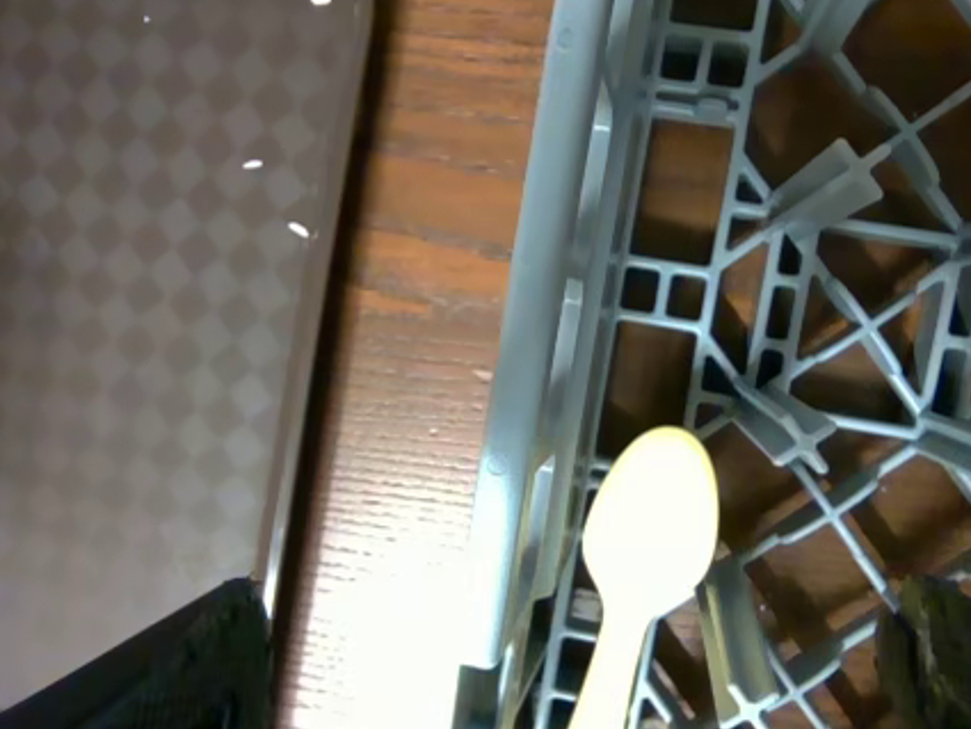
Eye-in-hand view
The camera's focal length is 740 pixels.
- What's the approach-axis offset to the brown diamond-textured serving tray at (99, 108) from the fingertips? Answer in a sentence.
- Ignoring sideways offset, the brown diamond-textured serving tray at (99, 108) is ahead of the fingertips along the gripper's axis by 188 millimeters.
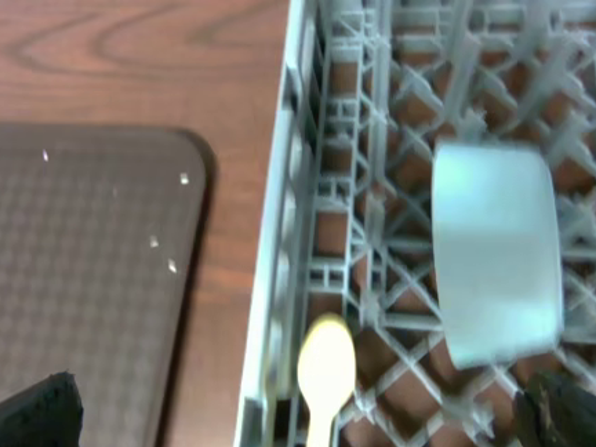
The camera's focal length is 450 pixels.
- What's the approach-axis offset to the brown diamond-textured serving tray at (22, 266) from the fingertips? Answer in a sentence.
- Ignoring sideways offset, the brown diamond-textured serving tray at (22, 266) is ahead of the fingertips along the gripper's axis by 251 millimeters.
